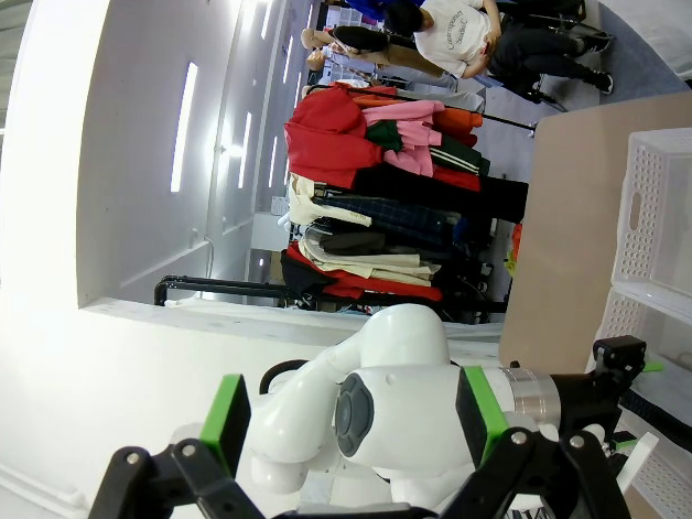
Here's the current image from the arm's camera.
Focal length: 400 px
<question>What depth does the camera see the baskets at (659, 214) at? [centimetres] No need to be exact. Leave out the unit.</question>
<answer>44</answer>
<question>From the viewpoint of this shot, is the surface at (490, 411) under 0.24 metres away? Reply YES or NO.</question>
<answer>YES.</answer>
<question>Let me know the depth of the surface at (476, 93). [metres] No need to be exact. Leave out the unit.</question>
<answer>3.52</answer>
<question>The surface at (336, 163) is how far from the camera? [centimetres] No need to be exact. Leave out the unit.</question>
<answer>177</answer>
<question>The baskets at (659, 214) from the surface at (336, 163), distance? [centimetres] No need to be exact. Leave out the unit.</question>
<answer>147</answer>
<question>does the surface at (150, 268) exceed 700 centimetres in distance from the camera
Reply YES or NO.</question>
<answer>NO.</answer>
